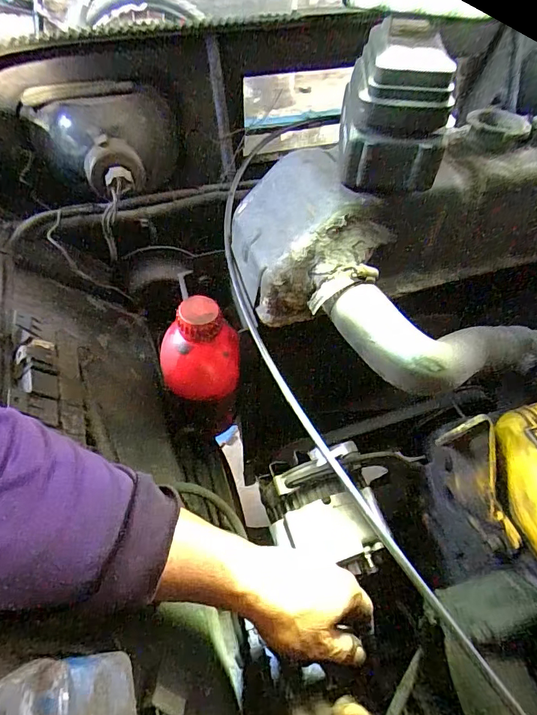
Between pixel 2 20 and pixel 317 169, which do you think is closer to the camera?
pixel 317 169

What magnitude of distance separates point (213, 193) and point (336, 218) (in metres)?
0.22

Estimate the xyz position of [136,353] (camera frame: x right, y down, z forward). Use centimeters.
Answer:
(-17.9, -0.5, 57.6)

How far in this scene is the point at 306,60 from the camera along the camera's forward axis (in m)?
0.53

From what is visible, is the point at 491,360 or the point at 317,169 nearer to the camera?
the point at 317,169

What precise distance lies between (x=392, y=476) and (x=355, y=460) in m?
0.09

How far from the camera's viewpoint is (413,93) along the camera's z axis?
0.30m

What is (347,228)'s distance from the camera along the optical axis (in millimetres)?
365

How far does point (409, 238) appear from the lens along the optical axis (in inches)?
15.87

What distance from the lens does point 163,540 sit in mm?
268

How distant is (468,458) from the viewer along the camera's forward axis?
15.72 inches

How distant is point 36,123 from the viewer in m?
0.48

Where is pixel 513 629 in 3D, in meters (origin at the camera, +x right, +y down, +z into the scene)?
(0.203, 0.225, 0.350)

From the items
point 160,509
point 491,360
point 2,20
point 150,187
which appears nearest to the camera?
point 160,509

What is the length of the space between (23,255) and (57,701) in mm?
434

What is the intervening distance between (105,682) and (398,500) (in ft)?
1.29

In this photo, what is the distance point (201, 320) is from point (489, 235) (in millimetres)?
308

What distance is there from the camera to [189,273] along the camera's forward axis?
1.665ft

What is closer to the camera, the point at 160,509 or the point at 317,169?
the point at 160,509

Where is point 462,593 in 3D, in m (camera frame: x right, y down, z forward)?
(0.181, 0.220, 0.394)

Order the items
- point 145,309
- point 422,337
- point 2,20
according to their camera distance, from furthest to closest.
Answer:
point 2,20
point 145,309
point 422,337

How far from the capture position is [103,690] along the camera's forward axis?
8.72 inches

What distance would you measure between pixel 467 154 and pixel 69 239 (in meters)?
0.43
